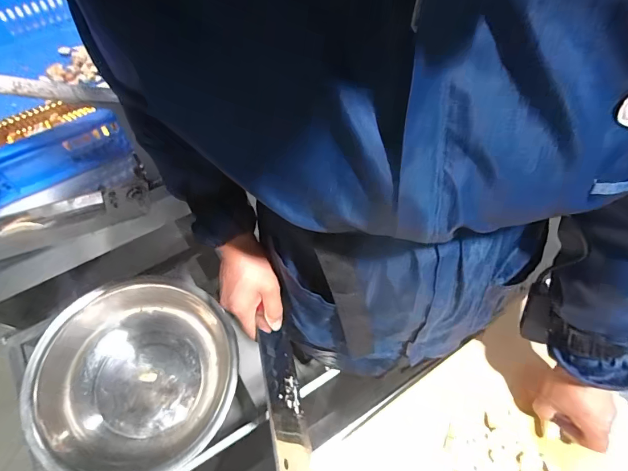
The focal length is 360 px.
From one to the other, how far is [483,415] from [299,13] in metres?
0.560

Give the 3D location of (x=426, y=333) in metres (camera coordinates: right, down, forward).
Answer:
(0.127, 0.112, 0.423)

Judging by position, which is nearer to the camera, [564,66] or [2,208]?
[564,66]

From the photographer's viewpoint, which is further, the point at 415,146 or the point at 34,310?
the point at 34,310

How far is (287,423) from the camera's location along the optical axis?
418 mm

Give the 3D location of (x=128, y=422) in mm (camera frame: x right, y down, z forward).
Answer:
(-350, 352, 668)

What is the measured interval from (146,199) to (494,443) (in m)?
0.648

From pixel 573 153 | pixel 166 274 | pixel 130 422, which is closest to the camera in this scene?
pixel 573 153

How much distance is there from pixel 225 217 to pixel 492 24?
32.9cm

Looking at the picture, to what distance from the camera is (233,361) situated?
0.661m

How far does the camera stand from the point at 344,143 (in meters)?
0.208

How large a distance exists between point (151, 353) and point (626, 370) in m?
0.750

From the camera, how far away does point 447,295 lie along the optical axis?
0.361 meters

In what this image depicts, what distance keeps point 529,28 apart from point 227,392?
0.647 m

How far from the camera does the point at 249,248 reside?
1.447ft

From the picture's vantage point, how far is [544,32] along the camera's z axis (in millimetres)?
162

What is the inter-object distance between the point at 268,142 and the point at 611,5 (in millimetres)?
166

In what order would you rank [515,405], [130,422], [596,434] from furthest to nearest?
[130,422], [515,405], [596,434]

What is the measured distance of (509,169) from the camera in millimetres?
212

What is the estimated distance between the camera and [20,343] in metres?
0.723

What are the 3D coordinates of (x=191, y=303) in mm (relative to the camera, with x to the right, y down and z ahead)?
(-244, 133, 710)

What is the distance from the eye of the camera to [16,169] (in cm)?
52.5
